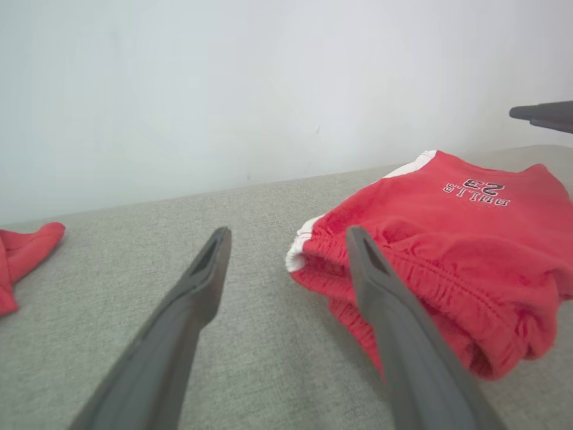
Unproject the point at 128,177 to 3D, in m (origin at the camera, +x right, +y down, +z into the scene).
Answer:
(-0.230, -0.055, 0.418)

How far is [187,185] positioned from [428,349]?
17.32 inches

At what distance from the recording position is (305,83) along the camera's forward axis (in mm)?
432

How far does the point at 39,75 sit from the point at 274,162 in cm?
31.9

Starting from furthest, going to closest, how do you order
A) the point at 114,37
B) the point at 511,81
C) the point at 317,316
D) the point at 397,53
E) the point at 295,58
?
the point at 511,81 → the point at 397,53 → the point at 295,58 → the point at 114,37 → the point at 317,316

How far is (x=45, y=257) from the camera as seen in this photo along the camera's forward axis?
214mm

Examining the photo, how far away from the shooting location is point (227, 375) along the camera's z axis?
5.65 inches

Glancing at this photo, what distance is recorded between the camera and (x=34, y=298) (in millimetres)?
179

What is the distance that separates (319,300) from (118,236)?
175 millimetres

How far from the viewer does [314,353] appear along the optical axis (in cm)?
15.6

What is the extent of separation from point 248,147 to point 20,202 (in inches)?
13.00

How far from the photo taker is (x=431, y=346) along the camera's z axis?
2.45 inches

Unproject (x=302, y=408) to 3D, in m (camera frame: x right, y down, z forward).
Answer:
(0.008, 0.093, 0.133)

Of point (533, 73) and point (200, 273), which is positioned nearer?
point (200, 273)

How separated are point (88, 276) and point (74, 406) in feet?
0.307

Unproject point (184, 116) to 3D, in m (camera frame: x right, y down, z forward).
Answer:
(-0.141, -0.137, 0.401)

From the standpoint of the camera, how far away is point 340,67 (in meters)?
0.437

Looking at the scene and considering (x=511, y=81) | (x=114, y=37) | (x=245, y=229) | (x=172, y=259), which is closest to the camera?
(x=172, y=259)

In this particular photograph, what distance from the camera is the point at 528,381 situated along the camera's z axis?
149mm

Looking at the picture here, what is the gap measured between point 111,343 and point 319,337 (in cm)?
11.8

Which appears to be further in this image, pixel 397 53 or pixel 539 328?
pixel 397 53

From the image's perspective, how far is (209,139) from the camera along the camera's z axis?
0.429 metres

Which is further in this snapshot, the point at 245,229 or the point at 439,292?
the point at 245,229
